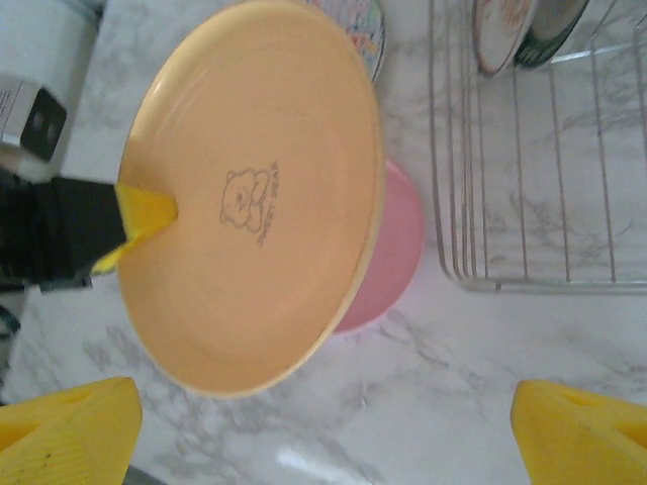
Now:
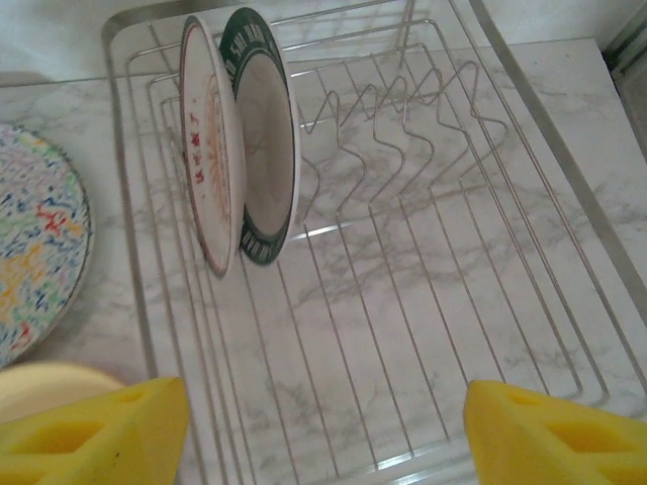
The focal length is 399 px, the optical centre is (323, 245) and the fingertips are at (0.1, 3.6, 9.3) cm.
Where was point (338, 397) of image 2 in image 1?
[584, 221]
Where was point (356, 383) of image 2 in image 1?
[612, 212]
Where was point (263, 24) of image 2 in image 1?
out of view
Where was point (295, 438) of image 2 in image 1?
[529, 246]
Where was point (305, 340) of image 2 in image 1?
[564, 162]
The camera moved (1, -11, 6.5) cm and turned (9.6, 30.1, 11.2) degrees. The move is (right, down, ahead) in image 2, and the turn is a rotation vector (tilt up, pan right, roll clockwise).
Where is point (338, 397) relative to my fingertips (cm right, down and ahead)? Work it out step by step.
Match in image 1: (584, 221)
Lens distortion: small
Without the rotation = (584, 221) rotated by (-9.6, -30.1, -11.2) degrees = (343, 264)
Shift in y = 264 - 397 = -133 px
Pixels from centre = 264 - 245 = 19 px
Depth = (focal length * move down - pixels from centre * move ahead) / shift = (399 * (-11) - 19 * 6.5) / (-133) = (-4389 - 123.5) / (-133) = -4512.5 / (-133) = 33.9 cm
Right of the camera = (x - centre x) * depth / focal length = (338 - 323) * 33.9 / 399 = 1.3 cm
Down from the camera = (y - centre y) * depth / focal length = (397 - 245) * 33.9 / 399 = 12.9 cm
From the fingertips = (right, down, depth) - fingertips = (1.3, 12.9, 33.9) - (0.1, 3.6, 9.3) = (1.2, 9.3, 24.6) cm
If I closed now, would that point be between the fingertips? no
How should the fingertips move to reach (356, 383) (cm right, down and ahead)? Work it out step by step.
Match in image 1: (612, 212)
Lens distortion: small
Without the rotation = (612, 212) rotated by (-9.6, -30.1, -11.2) degrees = (360, 253)
Shift in y = 253 - 383 = -130 px
Pixels from centre = 253 - 245 = 8 px
Depth = (focal length * move down - pixels from centre * move ahead) / shift = (399 * (-11) - 8 * 6.5) / (-130) = (-4389 - 52) / (-130) = -4441 / (-130) = 34.2 cm
Right of the camera = (x - centre x) * depth / focal length = (356 - 323) * 34.2 / 399 = 2.8 cm
Down from the camera = (y - centre y) * depth / focal length = (383 - 245) * 34.2 / 399 = 11.8 cm
From the fingertips = (right, down, depth) - fingertips = (2.8, 11.8, 34.2) - (0.1, 3.6, 9.3) = (2.7, 8.2, 24.9) cm
If I closed now, would that point be between the fingertips? no
